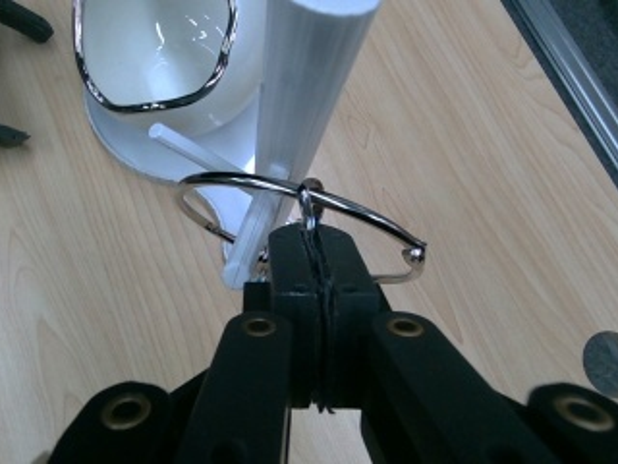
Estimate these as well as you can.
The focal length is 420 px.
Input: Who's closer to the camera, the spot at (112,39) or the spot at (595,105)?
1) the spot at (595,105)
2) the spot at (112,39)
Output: 2)
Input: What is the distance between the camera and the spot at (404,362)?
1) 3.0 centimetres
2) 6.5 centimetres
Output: 2)
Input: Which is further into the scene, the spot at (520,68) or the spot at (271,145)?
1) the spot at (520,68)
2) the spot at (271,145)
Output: 1)
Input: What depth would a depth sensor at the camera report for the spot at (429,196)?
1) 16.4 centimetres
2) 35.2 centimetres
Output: 2)
